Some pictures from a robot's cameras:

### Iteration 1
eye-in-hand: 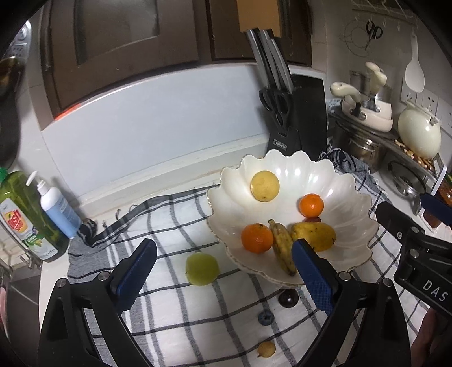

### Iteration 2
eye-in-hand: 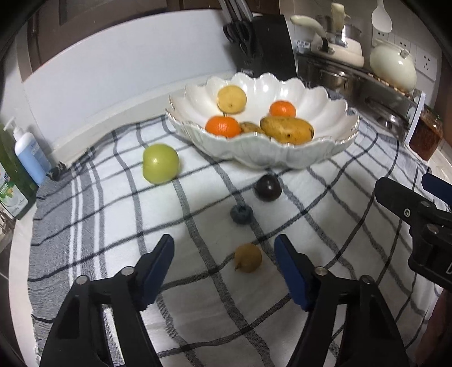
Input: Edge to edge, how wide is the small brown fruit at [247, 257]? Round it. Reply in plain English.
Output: The small brown fruit at [247, 257]: about 2 cm.
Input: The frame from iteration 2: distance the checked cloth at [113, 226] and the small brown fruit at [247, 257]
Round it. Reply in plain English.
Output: Somewhere around 15 cm.
